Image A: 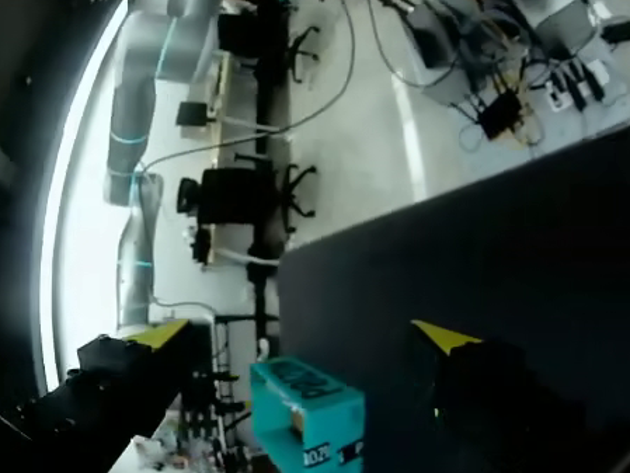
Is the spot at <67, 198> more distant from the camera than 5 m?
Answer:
No
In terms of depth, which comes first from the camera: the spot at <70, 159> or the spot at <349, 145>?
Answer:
The spot at <349, 145>
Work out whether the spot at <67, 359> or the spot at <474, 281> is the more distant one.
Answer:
The spot at <67, 359>
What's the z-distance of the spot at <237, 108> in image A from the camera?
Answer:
3.6 m
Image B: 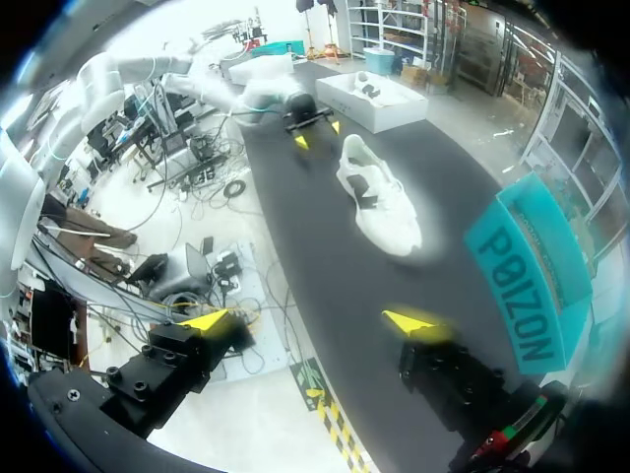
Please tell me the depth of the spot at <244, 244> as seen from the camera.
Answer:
1.3 m
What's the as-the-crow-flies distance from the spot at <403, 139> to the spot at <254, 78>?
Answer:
1.0 m
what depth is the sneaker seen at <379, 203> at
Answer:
0.4 m
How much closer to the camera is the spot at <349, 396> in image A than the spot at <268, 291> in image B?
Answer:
0.5 m
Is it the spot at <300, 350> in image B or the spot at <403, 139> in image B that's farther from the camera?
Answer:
The spot at <300, 350> in image B
